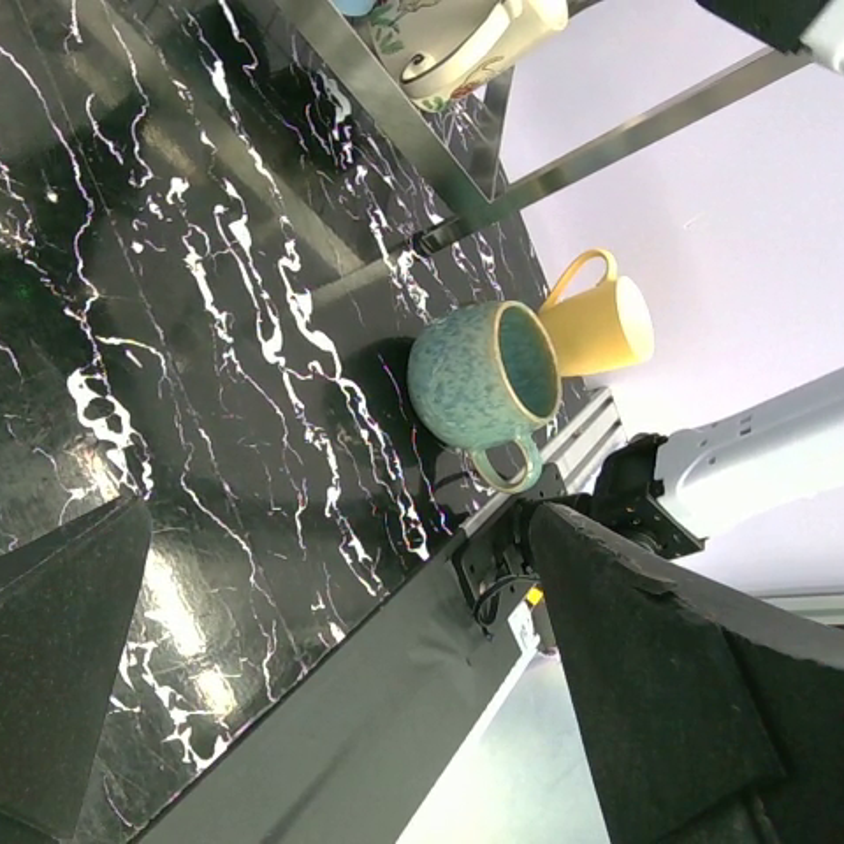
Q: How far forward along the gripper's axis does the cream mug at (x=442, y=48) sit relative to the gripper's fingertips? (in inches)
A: ~17.1 in
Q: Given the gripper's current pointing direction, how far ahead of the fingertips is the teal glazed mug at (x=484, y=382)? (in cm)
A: ~24.5 cm
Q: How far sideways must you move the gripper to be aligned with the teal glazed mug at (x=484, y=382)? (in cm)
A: Right: 9.2 cm
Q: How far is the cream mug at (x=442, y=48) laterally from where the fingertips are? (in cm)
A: Right: 6.5 cm
